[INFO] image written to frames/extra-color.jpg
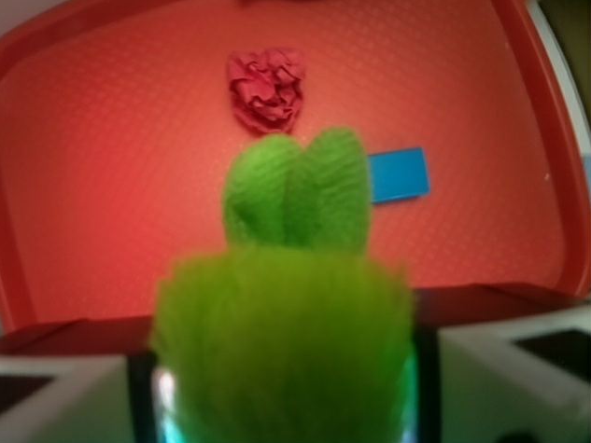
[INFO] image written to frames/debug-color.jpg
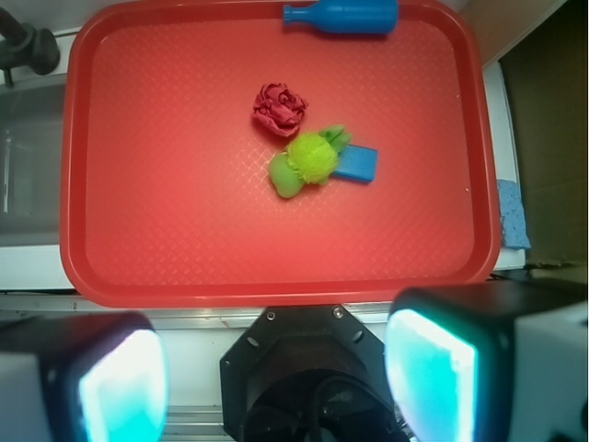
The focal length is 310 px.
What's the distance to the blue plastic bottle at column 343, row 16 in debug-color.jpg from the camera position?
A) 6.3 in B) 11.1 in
B

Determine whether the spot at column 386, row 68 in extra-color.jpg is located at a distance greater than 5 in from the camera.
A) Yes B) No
A

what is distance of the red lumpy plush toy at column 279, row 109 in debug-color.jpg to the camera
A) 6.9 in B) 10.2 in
B

